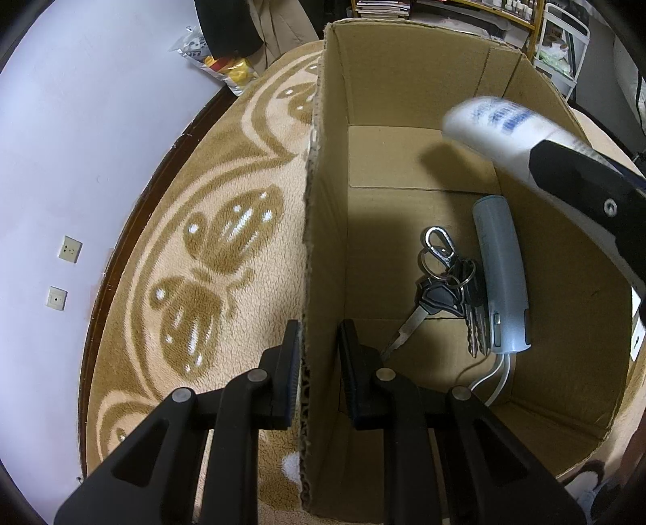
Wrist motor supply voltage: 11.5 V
### For this image, determine the depth of the spot at (506,263).
About 12.2 centimeters.

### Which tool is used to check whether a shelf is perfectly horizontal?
A spirit level

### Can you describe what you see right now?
My black gripper is over an open cardboard box holding a bunch of keys and a grey-blue object with a pale cord, on a tan butterfly-patterned fabric.

### distance camera the cardboard box near (404,81)
About 14.5 centimeters.

### For my depth test, please say which of the spot at (451,177) and the spot at (351,56) is the farther object.
The spot at (451,177).

### When you look at this picture and think about how far things are from the camera, which would you say is nearer, the spot near (226,226) or the spot at (355,257)?
The spot at (355,257).

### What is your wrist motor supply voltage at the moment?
11.5 V

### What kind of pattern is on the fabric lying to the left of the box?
Butterflies and curving lines

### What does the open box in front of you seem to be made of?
Corrugated cardboard

